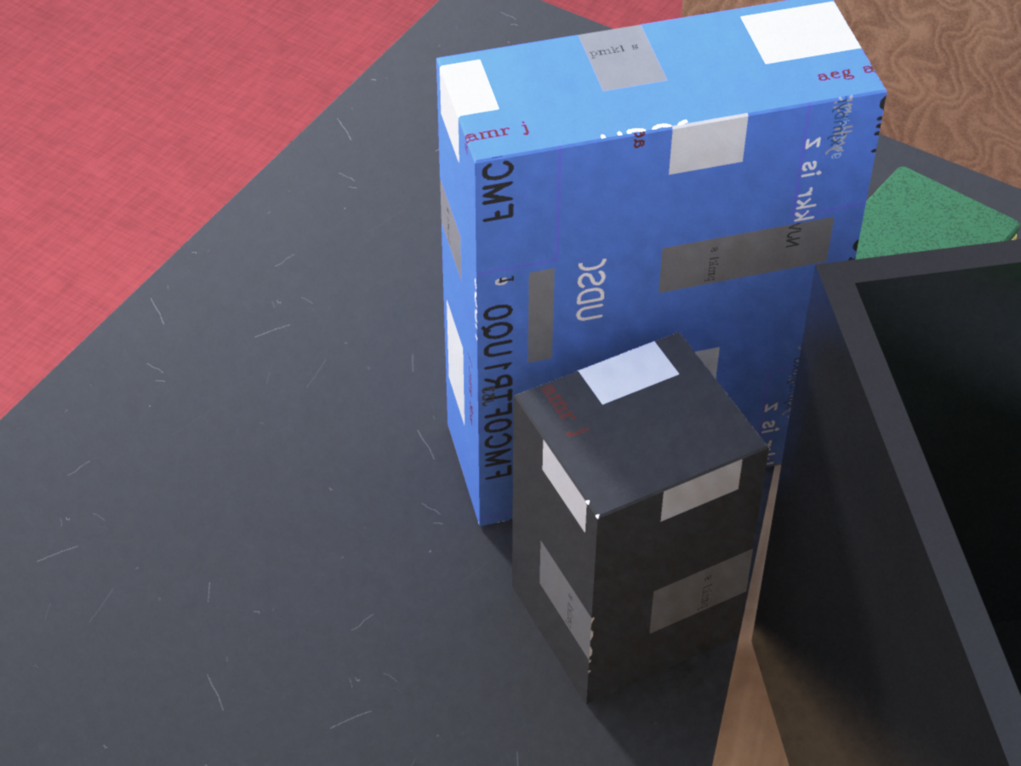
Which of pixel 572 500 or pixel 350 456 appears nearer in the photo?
pixel 572 500

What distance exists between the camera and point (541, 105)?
0.71 m

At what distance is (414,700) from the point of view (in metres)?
0.80

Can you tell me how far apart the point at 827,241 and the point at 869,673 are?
7.70 inches

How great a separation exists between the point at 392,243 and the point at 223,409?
0.13 metres

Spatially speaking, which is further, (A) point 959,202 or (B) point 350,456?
(A) point 959,202

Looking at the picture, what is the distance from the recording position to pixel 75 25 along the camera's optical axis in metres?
2.07

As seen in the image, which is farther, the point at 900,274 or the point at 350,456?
the point at 350,456

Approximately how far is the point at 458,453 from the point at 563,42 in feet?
0.70

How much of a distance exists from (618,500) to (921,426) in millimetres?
111

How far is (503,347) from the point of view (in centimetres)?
77.0

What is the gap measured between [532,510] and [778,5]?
0.704 ft

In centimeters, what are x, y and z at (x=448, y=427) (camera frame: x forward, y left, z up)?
(88.8, 2.8, -2.0)

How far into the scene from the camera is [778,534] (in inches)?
29.37

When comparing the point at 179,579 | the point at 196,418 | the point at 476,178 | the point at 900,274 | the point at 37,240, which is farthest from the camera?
the point at 37,240

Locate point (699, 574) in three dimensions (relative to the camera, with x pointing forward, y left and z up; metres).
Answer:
(0.765, -0.073, -0.074)

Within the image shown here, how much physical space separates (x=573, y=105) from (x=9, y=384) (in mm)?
1130

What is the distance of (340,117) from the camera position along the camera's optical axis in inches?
40.49

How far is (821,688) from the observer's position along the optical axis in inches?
28.00

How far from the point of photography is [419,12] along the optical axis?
2.08 meters

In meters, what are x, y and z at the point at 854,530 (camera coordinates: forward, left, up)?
(0.643, -0.112, -0.048)

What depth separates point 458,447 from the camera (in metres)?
0.87

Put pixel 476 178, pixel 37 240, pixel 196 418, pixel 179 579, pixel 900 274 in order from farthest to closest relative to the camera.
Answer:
pixel 37 240
pixel 196 418
pixel 179 579
pixel 476 178
pixel 900 274
